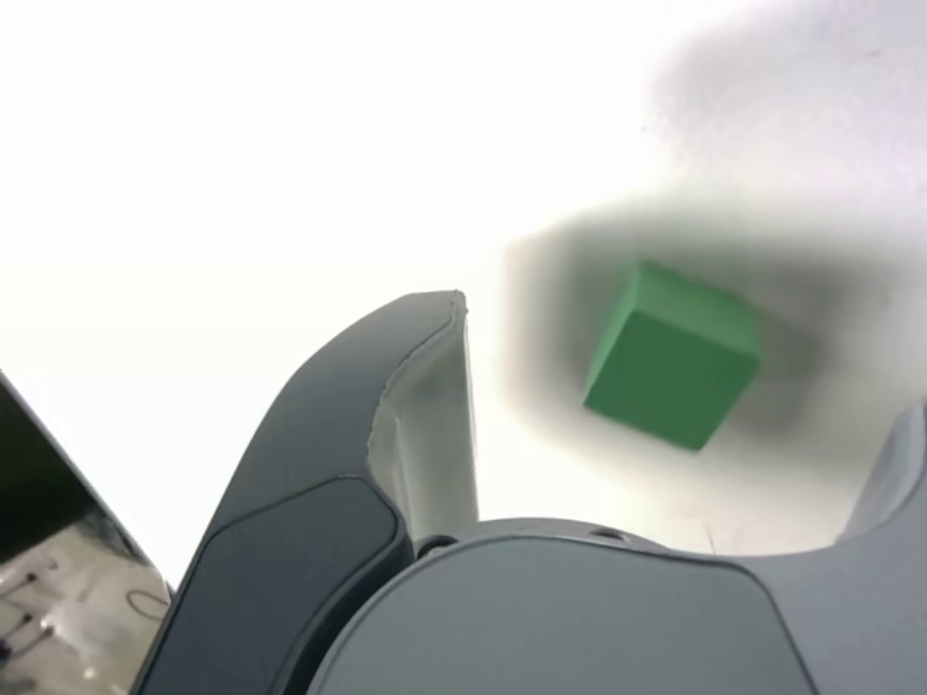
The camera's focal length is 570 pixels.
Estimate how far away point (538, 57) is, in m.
0.17
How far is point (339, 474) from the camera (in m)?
0.07
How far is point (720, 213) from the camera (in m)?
0.18
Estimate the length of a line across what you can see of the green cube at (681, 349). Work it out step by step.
Physical size ≈ 5.2 cm
Opposite edges: (649, 430), (706, 287)
Apparent size = √((706 − 649)² + (430 − 287)²) = 154 px
